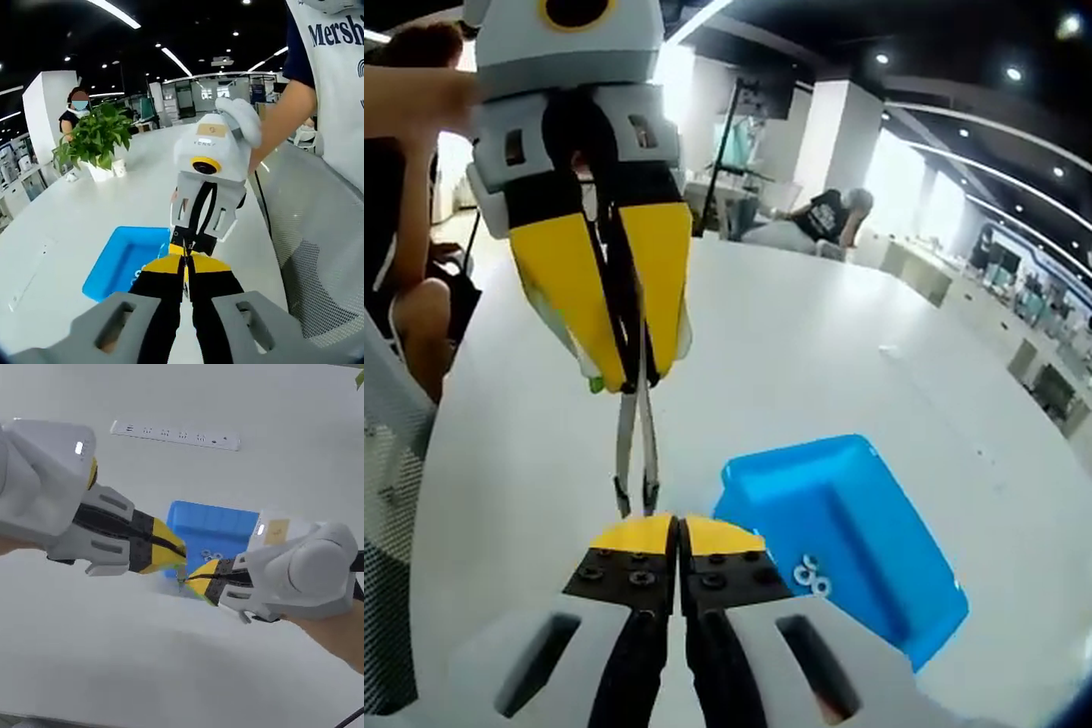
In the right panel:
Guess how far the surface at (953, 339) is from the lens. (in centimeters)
72.5 cm
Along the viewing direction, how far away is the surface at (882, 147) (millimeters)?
3435 mm
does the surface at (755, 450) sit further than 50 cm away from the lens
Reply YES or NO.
NO
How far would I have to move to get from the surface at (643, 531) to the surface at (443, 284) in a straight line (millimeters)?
669 mm
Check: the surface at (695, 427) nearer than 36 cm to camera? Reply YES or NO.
YES
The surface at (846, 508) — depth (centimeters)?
23.2 cm
